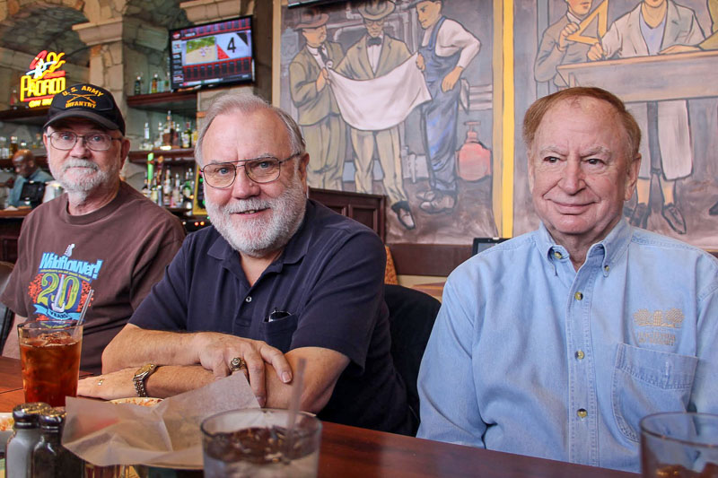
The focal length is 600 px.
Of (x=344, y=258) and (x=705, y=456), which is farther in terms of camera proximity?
(x=344, y=258)

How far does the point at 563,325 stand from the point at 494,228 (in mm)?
3958

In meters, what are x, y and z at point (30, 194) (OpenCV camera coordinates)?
(-3.63, -0.50, 6.69)

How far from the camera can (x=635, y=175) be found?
151 cm

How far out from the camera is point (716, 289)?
4.27 feet

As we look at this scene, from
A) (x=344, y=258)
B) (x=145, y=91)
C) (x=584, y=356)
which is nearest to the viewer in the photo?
(x=584, y=356)

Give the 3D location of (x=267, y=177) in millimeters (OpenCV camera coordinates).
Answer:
(-258, -175, 1713)

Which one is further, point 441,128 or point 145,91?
point 145,91

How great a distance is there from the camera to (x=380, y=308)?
63.9 inches

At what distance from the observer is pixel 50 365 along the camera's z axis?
1074 mm

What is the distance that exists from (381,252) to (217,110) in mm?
619

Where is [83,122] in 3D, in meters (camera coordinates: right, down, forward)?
(-1.08, -0.46, 2.38)

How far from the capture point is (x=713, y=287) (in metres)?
1.30

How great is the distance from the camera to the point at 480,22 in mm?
5305

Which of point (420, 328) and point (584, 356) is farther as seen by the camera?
point (420, 328)

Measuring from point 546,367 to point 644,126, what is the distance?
4085 mm

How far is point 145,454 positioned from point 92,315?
60.5 inches

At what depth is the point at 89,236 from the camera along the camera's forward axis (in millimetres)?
2219

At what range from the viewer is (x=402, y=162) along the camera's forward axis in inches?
221

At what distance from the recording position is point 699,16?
464cm

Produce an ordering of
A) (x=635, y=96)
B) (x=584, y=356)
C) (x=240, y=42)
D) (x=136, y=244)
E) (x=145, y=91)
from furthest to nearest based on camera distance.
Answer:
(x=145, y=91) → (x=240, y=42) → (x=635, y=96) → (x=136, y=244) → (x=584, y=356)

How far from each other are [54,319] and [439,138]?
3972 millimetres

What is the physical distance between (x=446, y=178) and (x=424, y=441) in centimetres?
460
